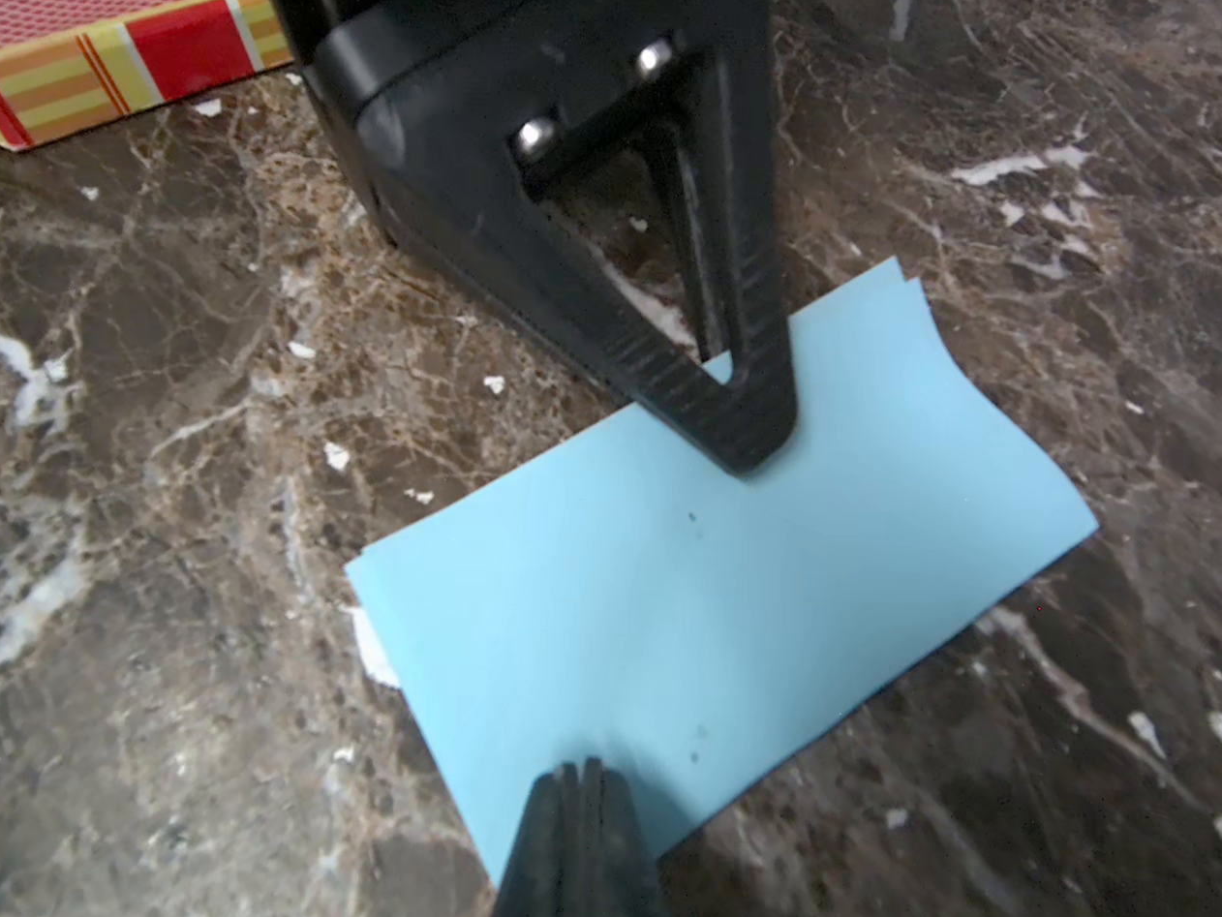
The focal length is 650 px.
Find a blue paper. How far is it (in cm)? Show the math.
Pixel: (647, 612)
Opposite edges: (429, 747), (1013, 425)
Apparent size = sqrt((1013 - 429)^2 + (747 - 425)^2) = 667 px
True size ≈ 12.6 cm
Distance = focal length * true size / apparent size = 650 * 12.6 / 667 = 12.3 cm
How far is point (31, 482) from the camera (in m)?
0.12
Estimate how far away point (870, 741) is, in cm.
10.7
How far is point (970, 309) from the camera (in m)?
0.15
